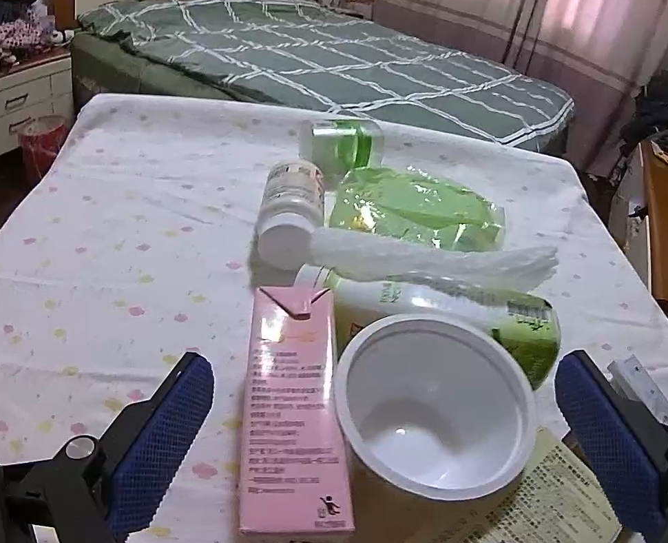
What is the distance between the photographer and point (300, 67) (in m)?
1.35

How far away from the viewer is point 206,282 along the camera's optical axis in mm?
280

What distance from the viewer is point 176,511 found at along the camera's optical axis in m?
0.17

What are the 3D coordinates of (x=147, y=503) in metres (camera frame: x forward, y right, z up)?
(0.073, -0.040, -0.048)

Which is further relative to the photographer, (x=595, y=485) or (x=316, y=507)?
(x=595, y=485)

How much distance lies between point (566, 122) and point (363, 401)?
6.509ft

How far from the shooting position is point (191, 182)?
14.35 inches

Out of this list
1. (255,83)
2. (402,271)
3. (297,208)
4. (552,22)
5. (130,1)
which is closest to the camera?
(402,271)

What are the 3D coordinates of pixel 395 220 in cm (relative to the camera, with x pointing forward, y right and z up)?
(33.4, 4.9, 4.0)

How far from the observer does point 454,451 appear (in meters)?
0.20

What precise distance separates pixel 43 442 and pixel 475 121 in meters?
1.30

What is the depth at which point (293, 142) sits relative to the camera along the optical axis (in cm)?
44.0

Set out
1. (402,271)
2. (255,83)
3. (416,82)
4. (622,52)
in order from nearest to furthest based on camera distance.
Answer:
(402,271), (255,83), (416,82), (622,52)

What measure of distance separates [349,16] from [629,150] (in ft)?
6.72

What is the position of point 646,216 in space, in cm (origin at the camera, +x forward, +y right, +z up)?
(101.4, 93.8, 15.2)

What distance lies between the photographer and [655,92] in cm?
193.1

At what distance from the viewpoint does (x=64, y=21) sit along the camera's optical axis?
1.56 meters

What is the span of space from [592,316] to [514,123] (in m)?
1.15

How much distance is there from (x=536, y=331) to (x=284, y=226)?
0.549 feet

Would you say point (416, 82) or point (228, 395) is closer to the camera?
point (228, 395)

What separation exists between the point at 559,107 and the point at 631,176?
1.643ft

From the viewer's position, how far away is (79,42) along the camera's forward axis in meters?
1.52

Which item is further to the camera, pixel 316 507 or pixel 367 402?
pixel 367 402
